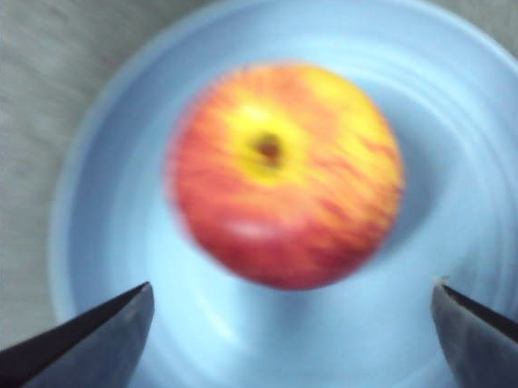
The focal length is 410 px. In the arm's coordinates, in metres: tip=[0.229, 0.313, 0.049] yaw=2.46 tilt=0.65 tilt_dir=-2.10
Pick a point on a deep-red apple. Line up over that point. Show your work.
Deep-red apple: at (285, 174)
Where the gripper would land: (296, 293)
Offset right in the picture ≈ 0.001 m
Offset up in the picture ≈ 0.028 m
Picture right, in the arm's axes = (cos(yaw), sin(yaw)) = (cos(2.46), sin(2.46)) = (-0.777, 0.630)
Picture up, in the arm's axes = (-sin(yaw), cos(yaw)) = (-0.630, -0.777)
Move = offset right × picture right + offset up × picture up = 0.001 × (-0.777, 0.630) + 0.028 × (-0.630, -0.777) = (-0.018, -0.021) m
New position = tip + move = (0.229, 0.313) + (-0.018, -0.021) = (0.211, 0.292) m
Length of the move = √((-0.018)² + (-0.021)²) = 0.028 m
Lined up to begin with (within 0.02 m)? 0.028 ≥ 0.02, so no
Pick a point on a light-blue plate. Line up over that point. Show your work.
Light-blue plate: at (481, 133)
Where the gripper would land: (296, 293)
Offset right in the picture ≈ 0.074 m
Offset up in the picture ≈ 0.068 m
Picture right, in the arm's axes = (cos(yaw), sin(yaw)) = (cos(2.46), sin(2.46)) = (-0.777, 0.630)
Picture up, in the arm's axes = (-sin(yaw), cos(yaw)) = (-0.630, -0.777)
Move = offset right × picture right + offset up × picture up = 0.074 × (-0.777, 0.630) + 0.068 × (-0.630, -0.777) = (-0.100, -0.006) m
New position = tip + move = (0.229, 0.313) + (-0.100, -0.006) = (0.129, 0.307) m
Length of the move = √((-0.100)² + (-0.006)²) = 0.100 m
Lined up to begin with (within 0.02 m)? 0.100 ≥ 0.02, so no
